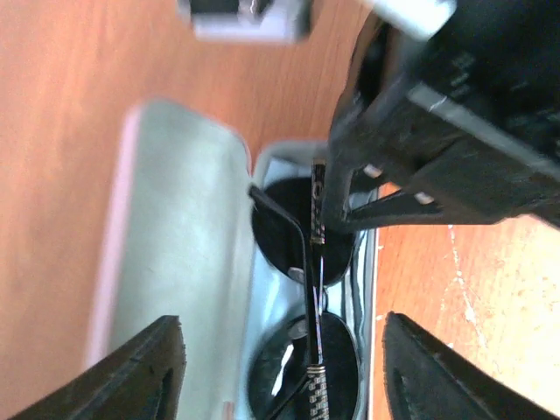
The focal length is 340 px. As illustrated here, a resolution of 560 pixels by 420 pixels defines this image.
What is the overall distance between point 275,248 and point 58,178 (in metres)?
0.162

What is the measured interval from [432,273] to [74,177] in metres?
0.231

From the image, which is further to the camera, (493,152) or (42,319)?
(42,319)

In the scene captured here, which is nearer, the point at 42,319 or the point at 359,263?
the point at 359,263

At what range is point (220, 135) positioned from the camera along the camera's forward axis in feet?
0.633

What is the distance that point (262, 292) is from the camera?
18.1 cm

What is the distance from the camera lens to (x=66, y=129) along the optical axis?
0.780ft

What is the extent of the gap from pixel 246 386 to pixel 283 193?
0.332ft

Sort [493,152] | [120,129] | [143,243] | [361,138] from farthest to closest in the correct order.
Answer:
[120,129], [143,243], [361,138], [493,152]

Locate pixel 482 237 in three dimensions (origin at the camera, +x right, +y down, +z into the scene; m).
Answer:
(0.107, 0.014, 0.177)

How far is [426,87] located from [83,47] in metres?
0.266

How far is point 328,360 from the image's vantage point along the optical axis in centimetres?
16.6

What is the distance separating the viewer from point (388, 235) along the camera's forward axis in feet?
0.610

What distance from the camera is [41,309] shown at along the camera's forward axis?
0.215 metres

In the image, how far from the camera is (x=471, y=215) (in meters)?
0.104

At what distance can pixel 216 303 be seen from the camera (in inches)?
7.23

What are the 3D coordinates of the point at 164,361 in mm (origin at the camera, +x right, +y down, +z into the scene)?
(-22, 30, 67)

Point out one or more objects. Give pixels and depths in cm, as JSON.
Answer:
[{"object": "sunglasses", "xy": [305, 350], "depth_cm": 16.7}]
